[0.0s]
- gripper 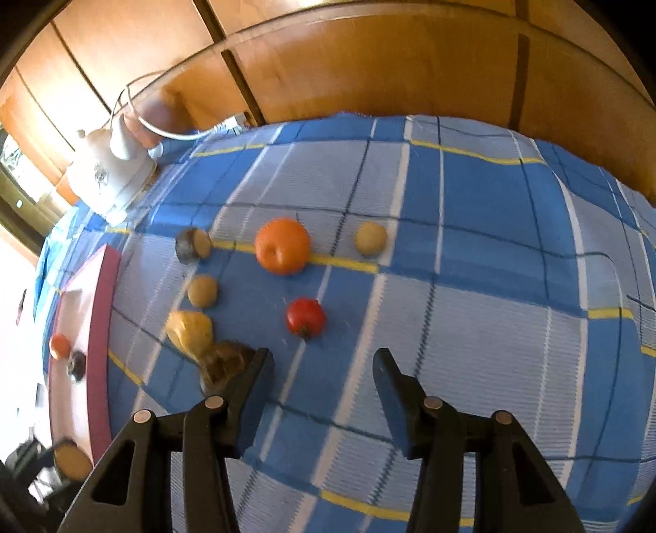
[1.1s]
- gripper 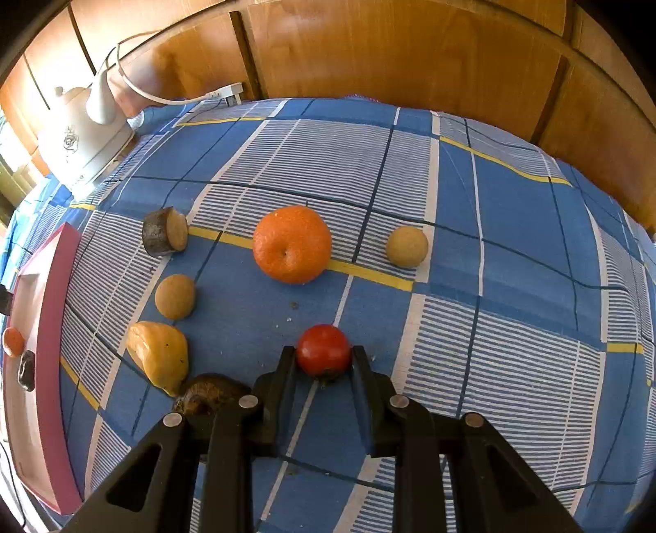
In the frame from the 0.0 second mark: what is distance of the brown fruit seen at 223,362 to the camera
14.9 centimeters
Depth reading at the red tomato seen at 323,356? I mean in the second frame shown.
10.6 centimeters
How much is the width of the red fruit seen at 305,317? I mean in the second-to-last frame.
2.7 centimeters
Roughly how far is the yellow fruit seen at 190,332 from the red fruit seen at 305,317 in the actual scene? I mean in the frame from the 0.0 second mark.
8.6 centimeters
